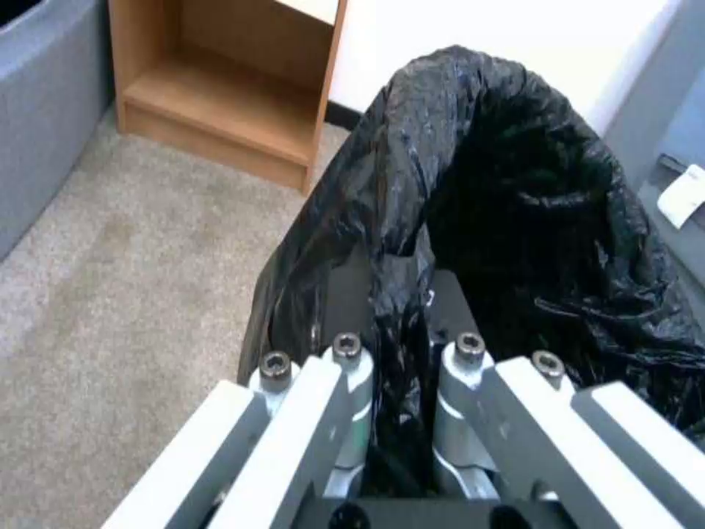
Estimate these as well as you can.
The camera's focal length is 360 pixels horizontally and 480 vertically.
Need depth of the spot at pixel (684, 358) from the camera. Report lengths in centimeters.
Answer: 19.7
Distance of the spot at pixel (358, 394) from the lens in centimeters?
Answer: 7.5
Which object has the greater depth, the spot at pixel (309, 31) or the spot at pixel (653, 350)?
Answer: spot at pixel (309, 31)
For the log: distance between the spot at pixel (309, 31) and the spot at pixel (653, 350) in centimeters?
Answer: 89.7
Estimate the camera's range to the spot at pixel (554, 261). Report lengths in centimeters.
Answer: 22.2
